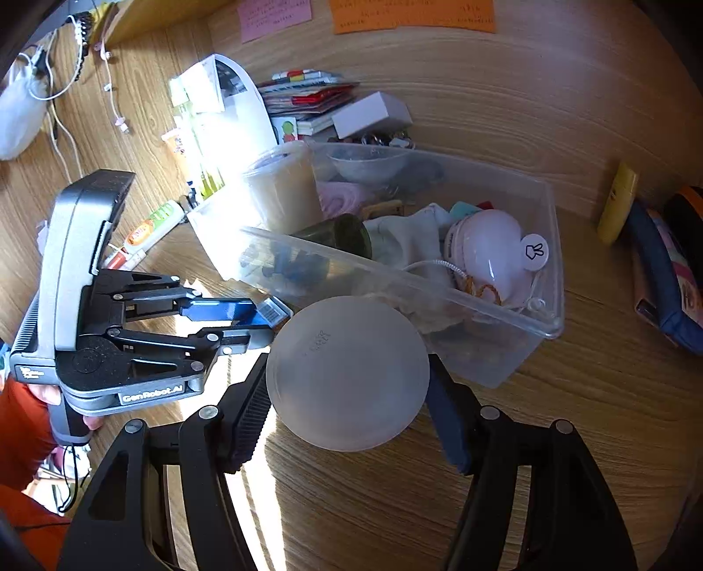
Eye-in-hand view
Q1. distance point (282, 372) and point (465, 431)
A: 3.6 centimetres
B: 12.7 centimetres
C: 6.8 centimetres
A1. C

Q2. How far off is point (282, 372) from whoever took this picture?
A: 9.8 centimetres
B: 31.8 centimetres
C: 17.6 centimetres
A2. A

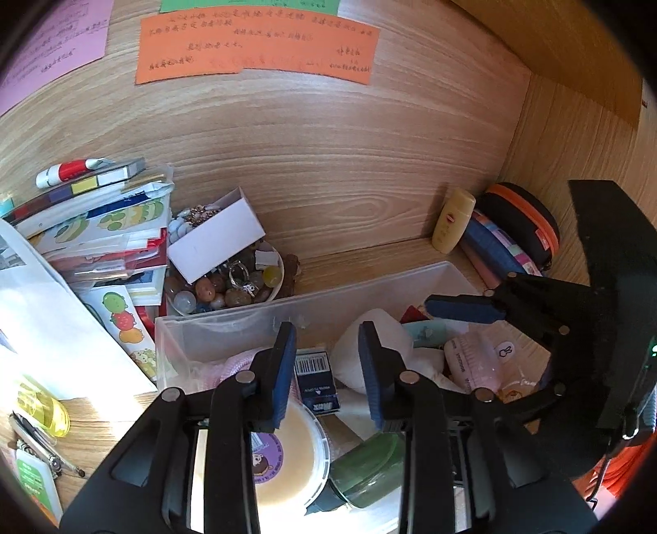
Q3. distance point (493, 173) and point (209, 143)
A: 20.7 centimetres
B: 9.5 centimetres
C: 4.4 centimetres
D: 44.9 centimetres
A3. D

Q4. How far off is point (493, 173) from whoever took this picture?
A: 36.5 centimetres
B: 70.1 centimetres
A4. A

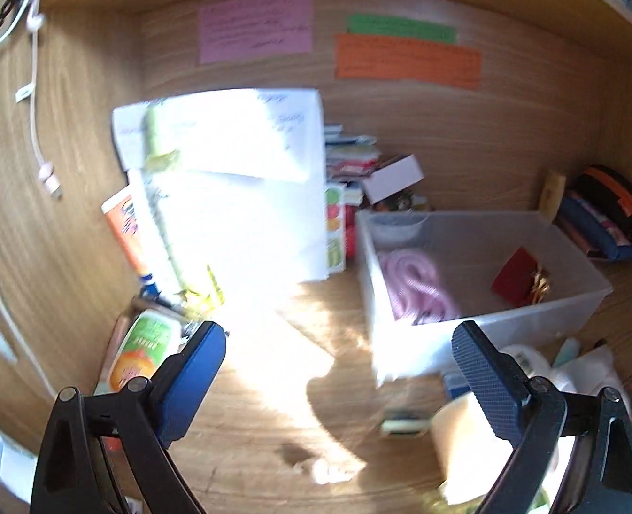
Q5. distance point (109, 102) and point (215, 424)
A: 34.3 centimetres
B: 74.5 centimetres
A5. A

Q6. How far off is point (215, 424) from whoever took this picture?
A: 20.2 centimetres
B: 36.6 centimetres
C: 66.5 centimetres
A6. A

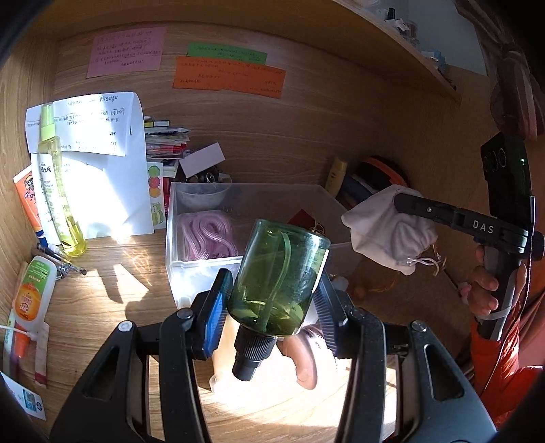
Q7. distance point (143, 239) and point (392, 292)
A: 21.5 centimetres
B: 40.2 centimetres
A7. B

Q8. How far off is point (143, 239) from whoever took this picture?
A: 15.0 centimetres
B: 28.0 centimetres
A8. B

